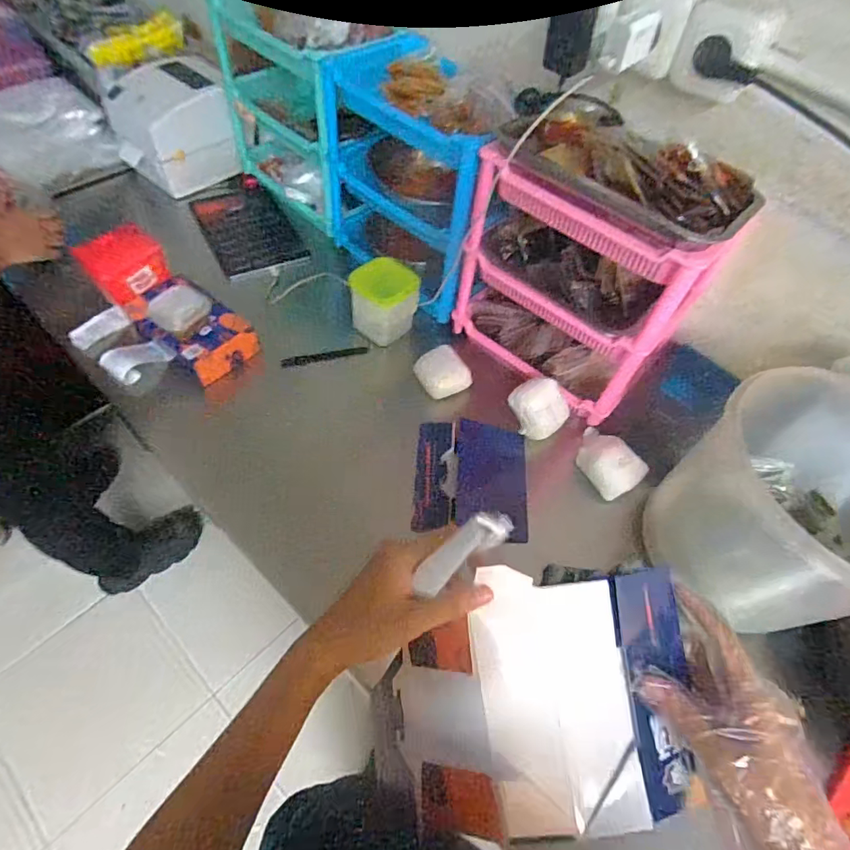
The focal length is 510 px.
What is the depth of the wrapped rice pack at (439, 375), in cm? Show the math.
Edge pixels: (429, 350), (455, 395)
Real size ≈ 8.3 cm
Size in pixels = √((455 - 429)² + (395 - 350)²) = 52 px
Distance = focal length · real size / size in pixels = 510 · 8.3 / 52 = 81.4 cm
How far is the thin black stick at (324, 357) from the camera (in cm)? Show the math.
Edge pixels: (280, 364), (369, 350)
Real size ≈ 15.0 cm
Size in pixels = √((369 - 280)² + (364 - 350)²) = 90 px
Distance = focal length · real size / size in pixels = 510 · 15.0 / 90 = 85.0 cm
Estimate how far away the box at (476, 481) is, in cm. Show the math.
Edge pixels: (420, 425), (526, 542)
Real size ≈ 22.7 cm
Size in pixels = √((526 - 420)² + (542 - 425)²) = 158 px
Distance = focal length · real size / size in pixels = 510 · 22.7 / 158 = 73.3 cm
